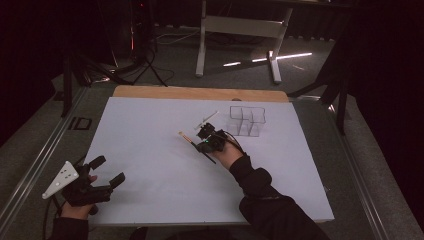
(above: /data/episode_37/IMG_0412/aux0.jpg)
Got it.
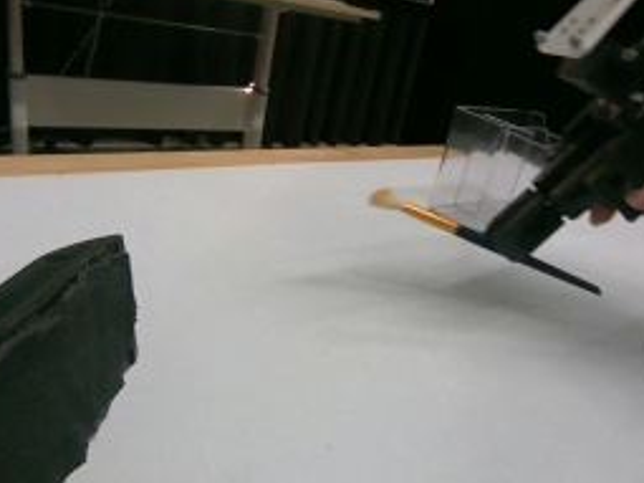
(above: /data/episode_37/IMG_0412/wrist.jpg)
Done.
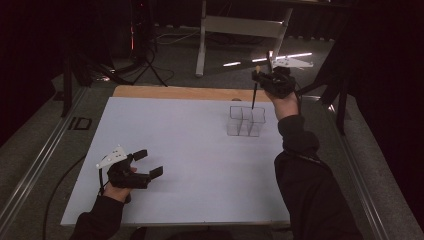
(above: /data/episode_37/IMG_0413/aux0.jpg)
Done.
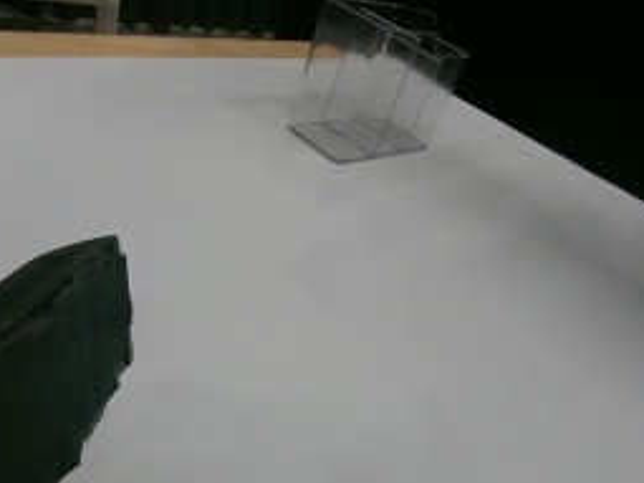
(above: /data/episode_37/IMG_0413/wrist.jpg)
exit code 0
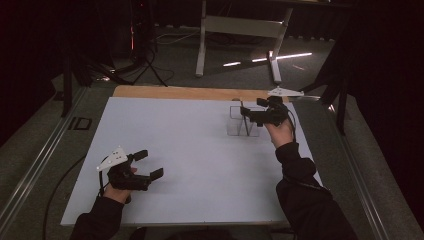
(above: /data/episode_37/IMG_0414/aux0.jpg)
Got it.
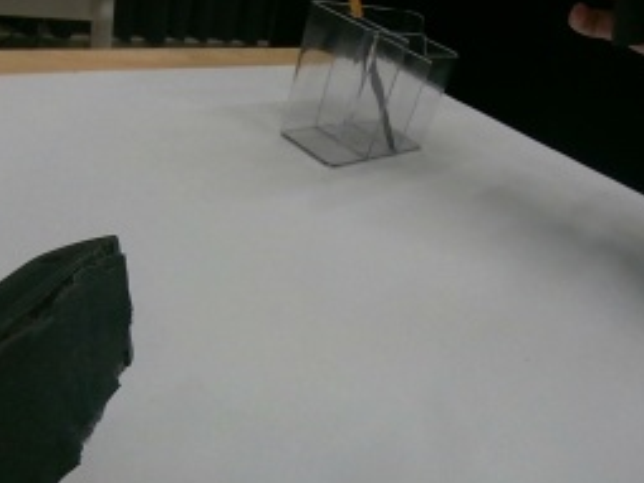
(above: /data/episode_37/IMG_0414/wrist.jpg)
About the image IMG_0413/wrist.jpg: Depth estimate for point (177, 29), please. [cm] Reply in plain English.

That's 234.7 cm.

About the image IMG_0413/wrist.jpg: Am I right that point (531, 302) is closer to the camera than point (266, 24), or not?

Yep.

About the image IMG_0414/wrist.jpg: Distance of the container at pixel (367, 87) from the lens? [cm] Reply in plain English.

38.1 cm from the camera.

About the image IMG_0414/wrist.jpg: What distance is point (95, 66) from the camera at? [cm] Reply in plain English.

The camera is 49.4 cm from point (95, 66).

